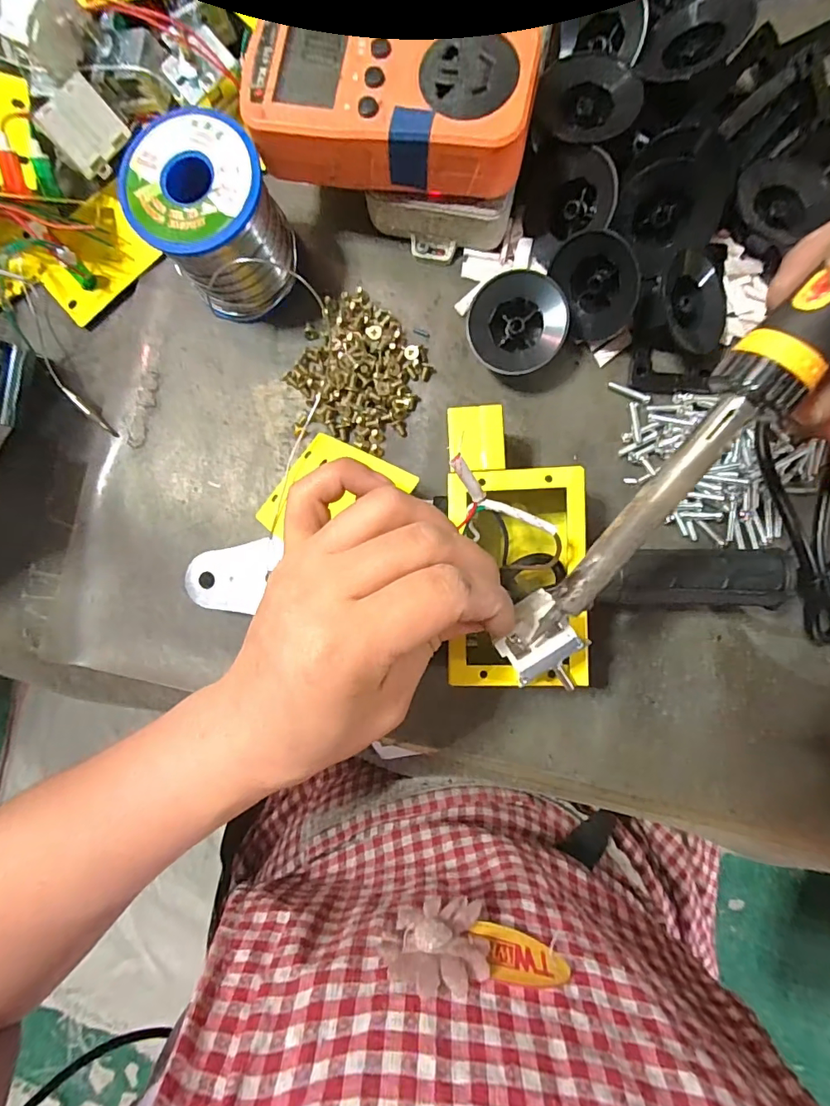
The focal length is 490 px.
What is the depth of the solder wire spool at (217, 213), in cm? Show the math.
Edge pixels: (139, 131), (293, 288)
Actual span ≈ 11.2 cm
Span in pixels = √((293 − 139)² + (288 − 131)²) = 220 px
Distance = focal length × actual span / span in pixels = 490 × 11.2 / 220 = 24.9 cm
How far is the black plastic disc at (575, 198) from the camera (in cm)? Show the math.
Edge pixels: (548, 145), (548, 266)
Actual span ≈ 6.1 cm
Span in pixels = 266 − 145 = 121 px
Distance = focal length × actual span / span in pixels = 490 × 6.1 / 121 = 24.7 cm
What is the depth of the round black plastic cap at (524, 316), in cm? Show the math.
Edge pixels: (518, 269), (518, 377)
Actual span ≈ 5.6 cm
Span in pixels = 377 − 269 = 108 px
Distance = focal length × actual span / span in pixels = 490 × 5.6 / 108 = 25.4 cm
